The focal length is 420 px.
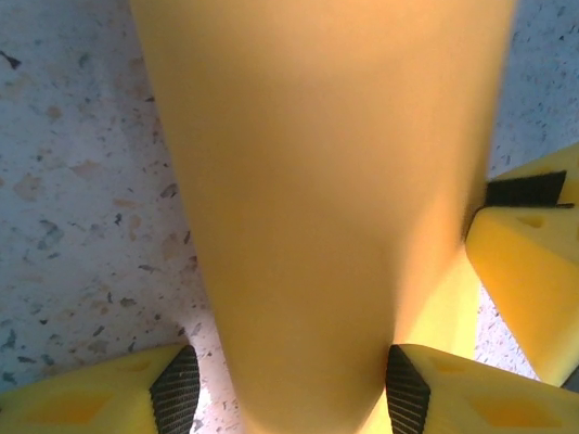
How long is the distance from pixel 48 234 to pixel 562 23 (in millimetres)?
150

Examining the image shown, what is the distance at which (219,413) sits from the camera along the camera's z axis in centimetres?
10.3

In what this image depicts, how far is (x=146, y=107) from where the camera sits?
71mm

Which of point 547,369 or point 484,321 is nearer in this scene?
point 547,369

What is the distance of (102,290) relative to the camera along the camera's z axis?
77 millimetres

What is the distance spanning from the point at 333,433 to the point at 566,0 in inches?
5.60

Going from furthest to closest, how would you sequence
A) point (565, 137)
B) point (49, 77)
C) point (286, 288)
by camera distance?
point (565, 137) → point (286, 288) → point (49, 77)

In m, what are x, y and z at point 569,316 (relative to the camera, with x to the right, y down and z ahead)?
(0.057, 0.020, 0.086)

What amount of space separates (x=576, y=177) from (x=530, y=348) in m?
0.044

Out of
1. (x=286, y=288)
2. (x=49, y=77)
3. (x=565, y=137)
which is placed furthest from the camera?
(x=565, y=137)

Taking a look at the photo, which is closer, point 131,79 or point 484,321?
point 131,79

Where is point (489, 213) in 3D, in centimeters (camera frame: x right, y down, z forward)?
(5.0, -0.1, 10.6)

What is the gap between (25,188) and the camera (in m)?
0.065

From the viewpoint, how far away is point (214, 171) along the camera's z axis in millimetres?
74

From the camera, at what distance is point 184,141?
72 millimetres

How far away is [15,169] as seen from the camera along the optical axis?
0.064 m

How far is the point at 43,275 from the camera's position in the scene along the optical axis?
7.1cm

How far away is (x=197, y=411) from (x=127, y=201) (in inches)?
2.16

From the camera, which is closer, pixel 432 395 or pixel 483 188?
pixel 432 395

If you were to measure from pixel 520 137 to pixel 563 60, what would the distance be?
0.028 m

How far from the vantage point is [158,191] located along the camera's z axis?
0.252 feet

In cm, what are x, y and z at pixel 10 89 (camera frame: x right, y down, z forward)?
(-4.1, -1.9, 6.0)

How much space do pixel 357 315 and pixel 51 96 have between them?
0.237 feet
